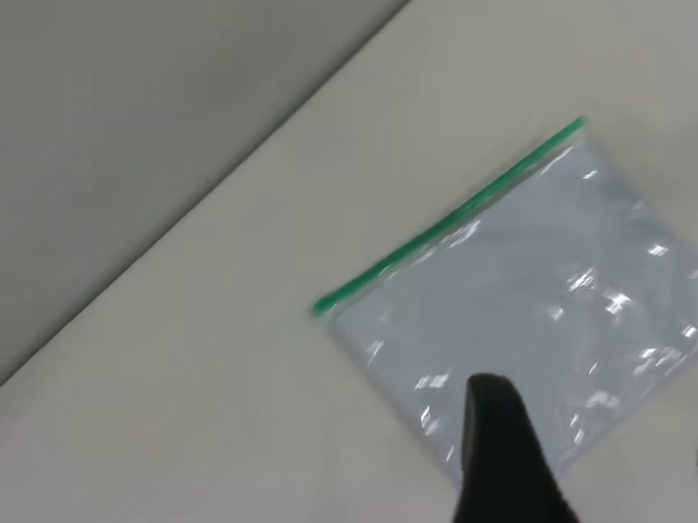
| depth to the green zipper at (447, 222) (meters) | 0.592 |
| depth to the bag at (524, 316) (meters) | 0.602 |
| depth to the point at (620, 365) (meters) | 0.588 |
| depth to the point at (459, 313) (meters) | 0.606 |
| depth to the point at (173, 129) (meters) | 0.495 |
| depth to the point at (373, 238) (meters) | 0.595 |
